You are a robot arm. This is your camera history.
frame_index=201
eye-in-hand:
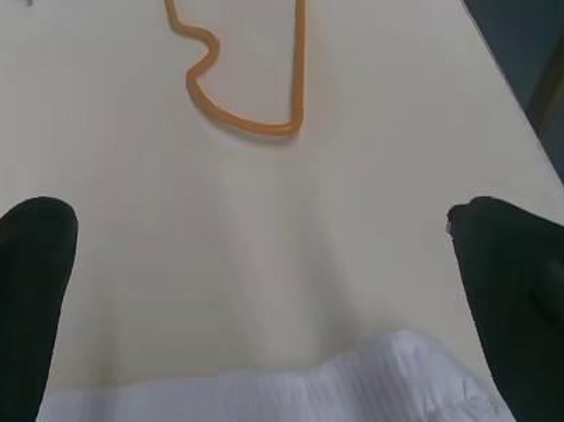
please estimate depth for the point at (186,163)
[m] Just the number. 0.229
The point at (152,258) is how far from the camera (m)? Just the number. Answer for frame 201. 0.207
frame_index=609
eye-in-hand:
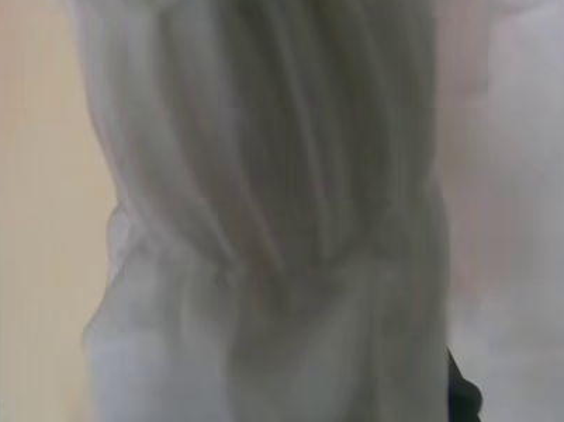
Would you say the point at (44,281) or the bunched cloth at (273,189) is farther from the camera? point at (44,281)
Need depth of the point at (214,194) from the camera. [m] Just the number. 0.081
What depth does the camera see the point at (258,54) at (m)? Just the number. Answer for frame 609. 0.090
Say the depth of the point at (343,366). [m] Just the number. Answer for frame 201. 0.181
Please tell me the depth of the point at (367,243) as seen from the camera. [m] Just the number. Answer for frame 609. 0.085
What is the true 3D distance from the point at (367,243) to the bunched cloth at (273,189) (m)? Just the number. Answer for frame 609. 0.016
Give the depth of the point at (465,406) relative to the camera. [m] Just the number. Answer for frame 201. 0.171
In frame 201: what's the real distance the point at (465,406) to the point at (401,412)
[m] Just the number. 0.018
